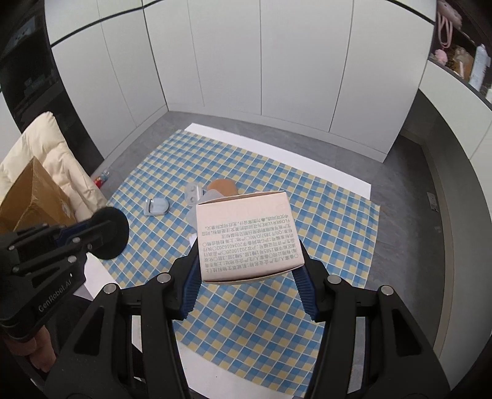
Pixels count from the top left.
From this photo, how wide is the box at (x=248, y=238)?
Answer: 50 millimetres
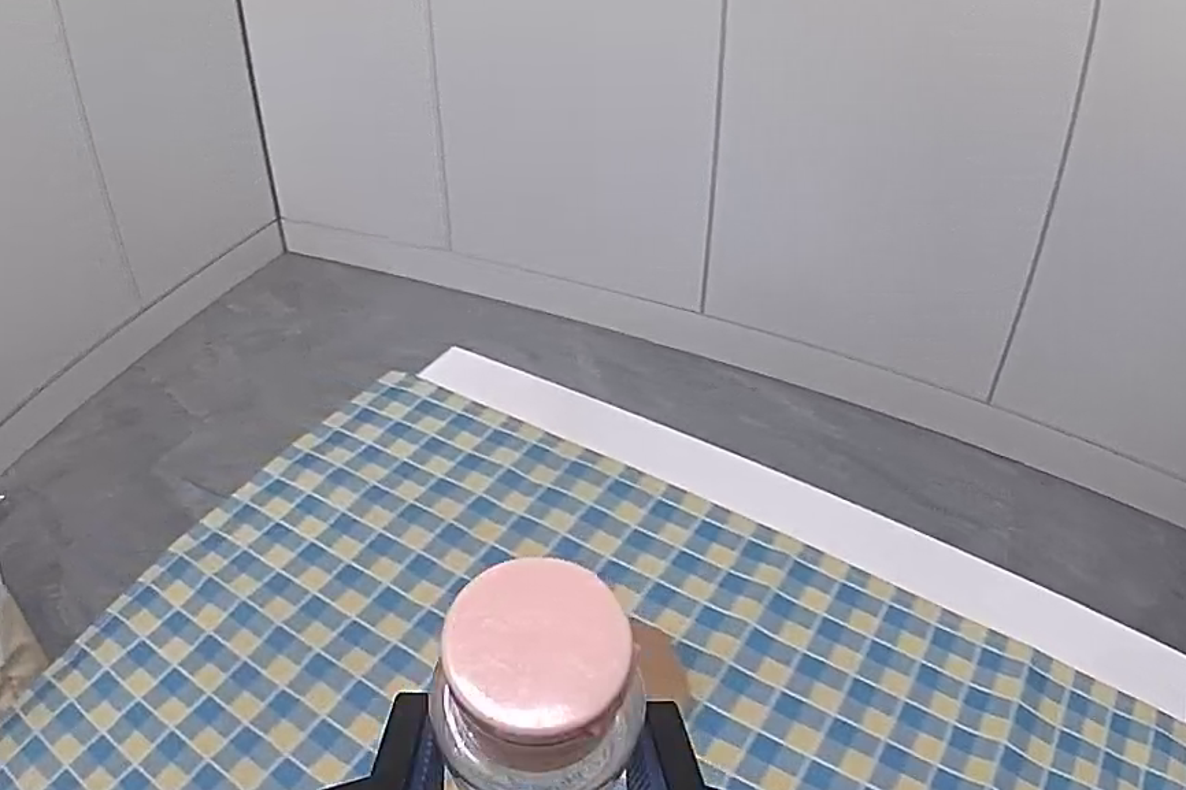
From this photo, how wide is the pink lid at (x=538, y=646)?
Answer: 21 millimetres
